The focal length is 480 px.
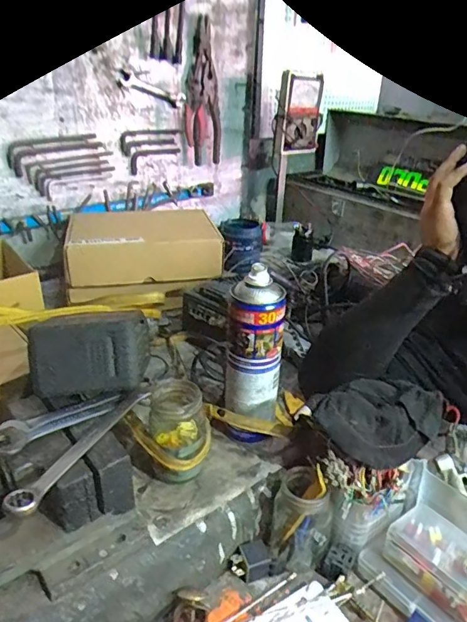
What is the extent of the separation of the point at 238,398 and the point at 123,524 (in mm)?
185

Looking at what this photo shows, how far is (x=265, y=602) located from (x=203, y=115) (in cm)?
91.6

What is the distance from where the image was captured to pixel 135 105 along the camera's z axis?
98.2cm

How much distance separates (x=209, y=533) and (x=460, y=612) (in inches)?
10.00

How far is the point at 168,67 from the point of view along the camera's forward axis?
0.993 meters

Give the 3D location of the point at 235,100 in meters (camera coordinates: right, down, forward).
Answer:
(0.004, -0.493, 1.117)

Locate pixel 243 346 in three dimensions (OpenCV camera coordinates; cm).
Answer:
(1.1, 4.0, 53.8)

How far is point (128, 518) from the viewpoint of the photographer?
0.477 meters

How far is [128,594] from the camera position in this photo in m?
0.450

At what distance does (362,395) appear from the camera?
547mm

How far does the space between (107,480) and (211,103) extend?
0.873m

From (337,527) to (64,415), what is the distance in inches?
12.44

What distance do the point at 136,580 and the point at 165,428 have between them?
0.502 feet

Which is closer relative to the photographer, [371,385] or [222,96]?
[371,385]

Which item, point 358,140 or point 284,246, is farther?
point 358,140

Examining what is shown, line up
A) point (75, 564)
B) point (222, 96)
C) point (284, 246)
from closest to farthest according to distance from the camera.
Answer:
point (75, 564)
point (222, 96)
point (284, 246)

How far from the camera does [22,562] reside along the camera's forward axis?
0.419 metres

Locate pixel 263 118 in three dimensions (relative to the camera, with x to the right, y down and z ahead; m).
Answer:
(0.076, -0.493, 1.226)

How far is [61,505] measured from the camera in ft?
1.381

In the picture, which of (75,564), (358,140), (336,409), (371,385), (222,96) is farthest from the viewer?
(358,140)

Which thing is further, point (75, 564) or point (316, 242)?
point (316, 242)

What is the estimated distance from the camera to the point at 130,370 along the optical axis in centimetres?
48.5

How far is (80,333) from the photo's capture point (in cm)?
46.4
